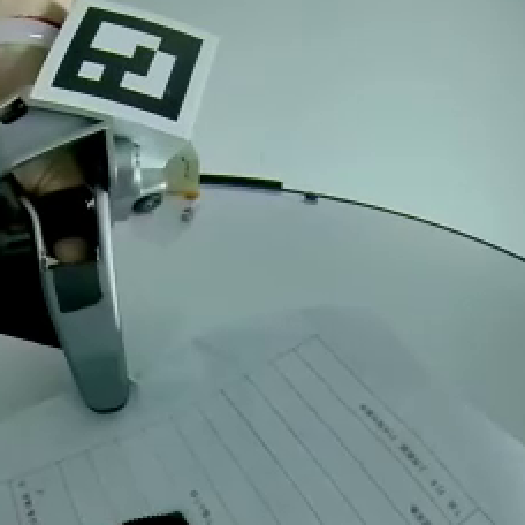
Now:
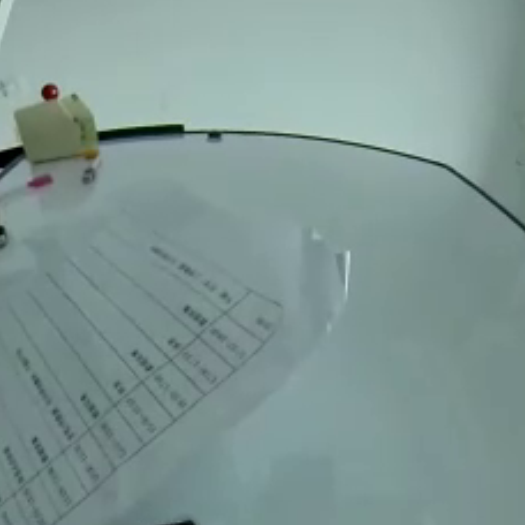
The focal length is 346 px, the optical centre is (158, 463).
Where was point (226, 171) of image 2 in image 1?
[317, 234]
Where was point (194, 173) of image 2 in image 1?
[286, 231]
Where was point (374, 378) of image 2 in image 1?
[437, 459]
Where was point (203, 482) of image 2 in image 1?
out of view
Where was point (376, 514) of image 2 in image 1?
out of view
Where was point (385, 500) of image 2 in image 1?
out of view
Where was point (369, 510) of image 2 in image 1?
out of view
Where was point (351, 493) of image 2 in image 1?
out of view
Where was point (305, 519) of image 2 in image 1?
out of view
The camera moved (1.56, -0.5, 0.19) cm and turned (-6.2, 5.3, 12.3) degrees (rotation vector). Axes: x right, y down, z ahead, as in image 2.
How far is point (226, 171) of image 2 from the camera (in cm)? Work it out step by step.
Same point in image 1: (317, 234)
Lens distortion: too large to triangulate
Depth by eye ≈ 39.4 cm
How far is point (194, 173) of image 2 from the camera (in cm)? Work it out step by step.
Same point in image 1: (286, 231)
Lens distortion: too large to triangulate
Depth by eye ≈ 39.3 cm
